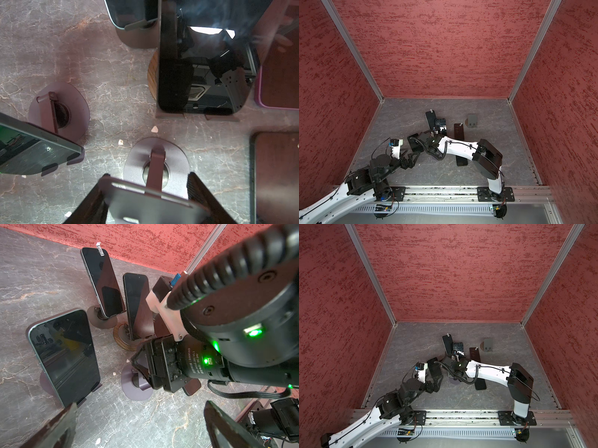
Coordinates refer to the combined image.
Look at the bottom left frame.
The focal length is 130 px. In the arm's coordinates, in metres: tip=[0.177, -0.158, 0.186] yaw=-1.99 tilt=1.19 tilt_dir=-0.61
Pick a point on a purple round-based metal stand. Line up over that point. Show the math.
Purple round-based metal stand: at (135, 390)
Where the gripper would land: (95, 431)
Gap right in the picture ≈ 0.074 m
Gap up in the picture ≈ 0.075 m
Picture right, in the arm's axes = (cos(yaw), sin(yaw)) = (cos(-1.99), sin(-1.99)) = (-0.407, -0.913)
Picture up, in the arm's axes = (-sin(yaw), cos(yaw)) = (0.913, -0.407)
Move = gap right × picture right + gap up × picture up = 0.074 × (-0.407, -0.913) + 0.075 × (0.913, -0.407) = (0.038, -0.098) m
New position = tip + move = (0.177, -0.158) + (0.038, -0.098) = (0.215, -0.256) m
Distance to move = √(0.038² + (-0.098)²) = 0.105 m
Lined up before the move (within 0.02 m)? 0.105 ≥ 0.02, so no
